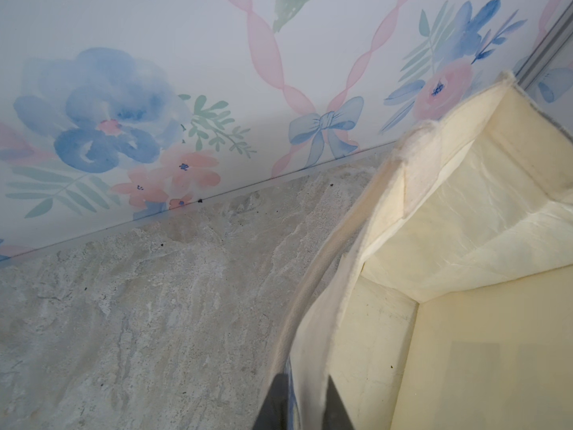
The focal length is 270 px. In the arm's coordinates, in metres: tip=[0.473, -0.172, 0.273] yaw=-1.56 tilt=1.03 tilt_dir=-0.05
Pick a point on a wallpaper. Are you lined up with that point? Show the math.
Wallpaper: at (114, 104)
Going straight down, the gripper lands at: (303, 383)
Error right in the picture: about -0.199 m
Error up in the picture: about 0.258 m
Picture right, in the arm's axes = (cos(yaw), sin(yaw)) = (cos(-1.56), sin(-1.56)) = (0.011, -1.000)
Picture up, in the arm's axes = (-sin(yaw), cos(yaw)) = (1.000, 0.011)
Move = error right * picture right + error up * picture up = -0.199 * (0.011, -1.000) + 0.258 * (1.000, 0.011) = (0.256, 0.202) m
Target = tip + move = (0.473, -0.172) + (0.256, 0.202) = (0.729, 0.030) m
Length of the move = sqrt(0.256^2 + 0.202^2) = 0.326 m
Lined up (within 0.02 m)? 0.326 >= 0.02, so no
